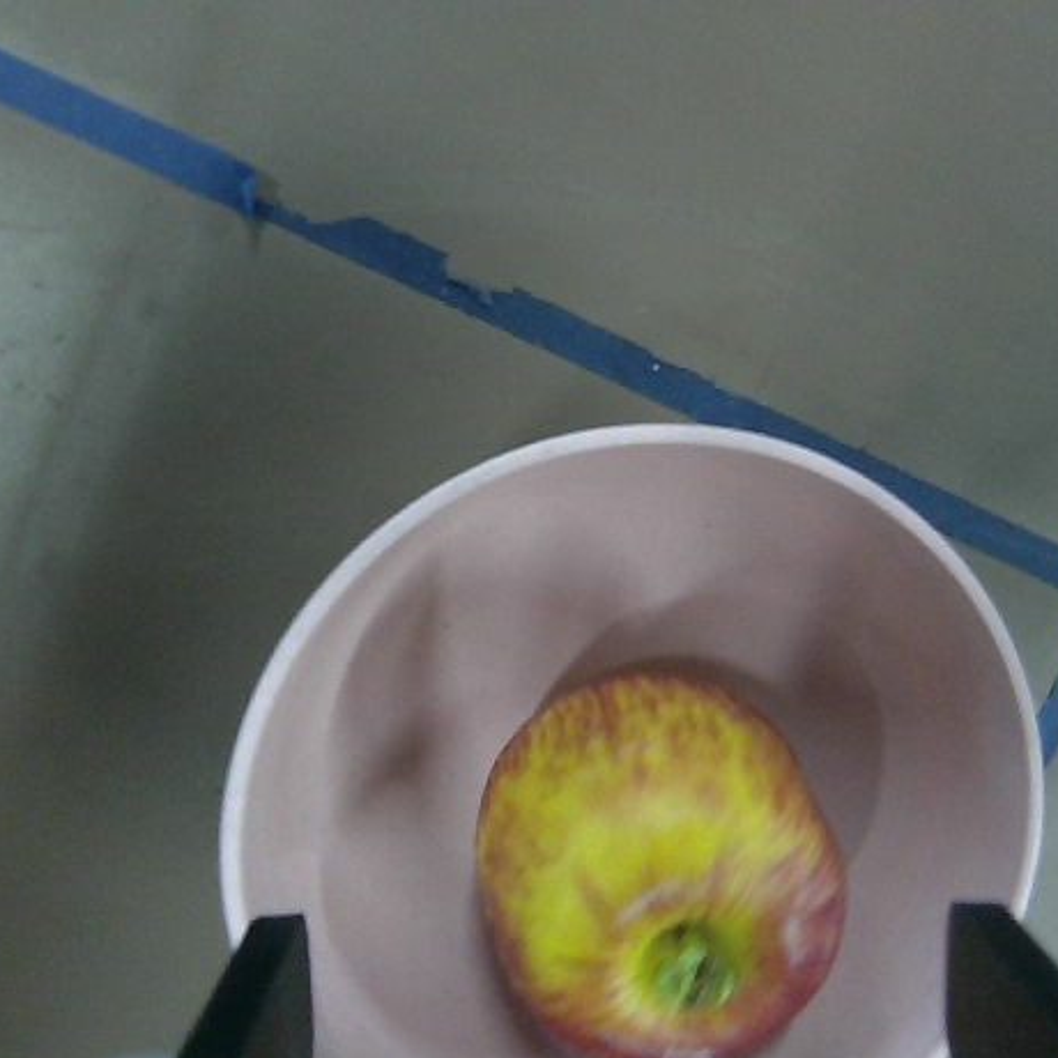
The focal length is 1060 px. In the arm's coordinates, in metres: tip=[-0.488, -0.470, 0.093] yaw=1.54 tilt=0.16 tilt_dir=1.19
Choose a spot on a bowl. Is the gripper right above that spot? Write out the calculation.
Bowl: at (732, 553)
Where the gripper would land: (575, 838)
Gap right in the image ~ 0.046 m
Gap up in the image ~ 0.044 m
Image right, in the arm's axes = (cos(yaw), sin(yaw)) = (cos(1.54), sin(1.54)) = (0.031, 1.000)
Image up, in the arm's axes = (-sin(yaw), cos(yaw)) = (-1.000, 0.031)
Move = gap right * image right + gap up * image up = 0.046 * (0.031, 1.000) + 0.044 * (-1.000, 0.031) = (-0.043, 0.047) m
Goal = tip + move = (-0.488, -0.470) + (-0.043, 0.047) = (-0.531, -0.423) m
Length of the move = sqrt((-0.043)**2 + 0.047**2) = 0.064 m
Lined up (within 0.02 m)? 0.064 >= 0.02, so no
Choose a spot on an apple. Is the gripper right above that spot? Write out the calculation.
Apple: at (661, 879)
Where the gripper would land: (575, 838)
Gap right in the image ~ 0.015 m
Gap up in the image ~ -0.008 m
Image right, in the arm's axes = (cos(yaw), sin(yaw)) = (cos(1.54), sin(1.54)) = (0.031, 1.000)
Image up, in the arm's axes = (-sin(yaw), cos(yaw)) = (-1.000, 0.031)
Move = gap right * image right + gap up * image up = 0.015 * (0.031, 1.000) + (-0.008) * (-1.000, 0.031) = (0.008, 0.015) m
Goal = tip + move = (-0.488, -0.470) + (0.008, 0.015) = (-0.480, -0.455) m
Length of the move = sqrt(0.008**2 + 0.015**2) = 0.017 m
Lined up (within 0.02 m)? 0.017 < 0.02, so yes
